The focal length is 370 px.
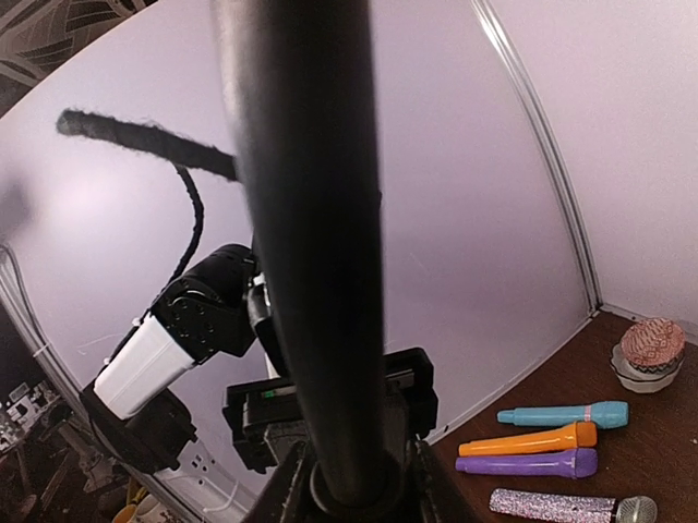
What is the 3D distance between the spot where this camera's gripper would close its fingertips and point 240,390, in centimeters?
8.6

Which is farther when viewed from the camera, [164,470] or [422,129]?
[422,129]

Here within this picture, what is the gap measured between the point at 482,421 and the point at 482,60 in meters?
0.681

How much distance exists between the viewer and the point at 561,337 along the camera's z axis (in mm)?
727

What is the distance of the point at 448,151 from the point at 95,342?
702 mm

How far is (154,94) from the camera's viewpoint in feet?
1.590

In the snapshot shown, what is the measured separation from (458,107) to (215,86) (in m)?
0.414

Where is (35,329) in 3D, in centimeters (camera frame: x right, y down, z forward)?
(-56.6, 12.6, 47.9)

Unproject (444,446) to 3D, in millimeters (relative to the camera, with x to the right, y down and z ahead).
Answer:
(168, 349, 616)

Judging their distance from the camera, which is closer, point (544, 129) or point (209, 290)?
point (209, 290)

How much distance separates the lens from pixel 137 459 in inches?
12.55

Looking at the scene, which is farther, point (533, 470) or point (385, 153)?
point (385, 153)

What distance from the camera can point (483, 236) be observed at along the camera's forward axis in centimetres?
65.4

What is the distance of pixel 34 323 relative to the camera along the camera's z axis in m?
0.480

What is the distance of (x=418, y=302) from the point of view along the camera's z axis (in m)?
0.643

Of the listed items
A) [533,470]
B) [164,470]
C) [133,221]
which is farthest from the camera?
[133,221]

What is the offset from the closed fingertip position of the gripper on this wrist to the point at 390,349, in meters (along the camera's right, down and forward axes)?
(0.064, 0.107, 0.555)

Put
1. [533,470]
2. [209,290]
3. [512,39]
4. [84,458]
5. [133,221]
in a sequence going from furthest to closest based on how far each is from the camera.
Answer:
[84,458] > [512,39] > [133,221] > [533,470] > [209,290]

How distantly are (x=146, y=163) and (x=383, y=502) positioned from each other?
583mm

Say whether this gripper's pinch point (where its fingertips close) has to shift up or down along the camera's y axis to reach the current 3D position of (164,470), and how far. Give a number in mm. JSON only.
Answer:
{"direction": "down", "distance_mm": 187}

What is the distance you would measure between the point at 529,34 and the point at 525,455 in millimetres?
719

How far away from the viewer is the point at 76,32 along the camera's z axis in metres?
1.450

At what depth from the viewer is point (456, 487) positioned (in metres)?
0.066

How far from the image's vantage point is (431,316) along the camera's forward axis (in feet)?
2.143

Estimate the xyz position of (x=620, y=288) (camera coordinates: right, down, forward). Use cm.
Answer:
(56.9, 6.3, 65.1)

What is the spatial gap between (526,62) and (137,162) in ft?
2.333

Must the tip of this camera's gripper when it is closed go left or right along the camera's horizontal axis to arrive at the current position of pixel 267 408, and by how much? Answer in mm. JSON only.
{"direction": "left", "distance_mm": 39}
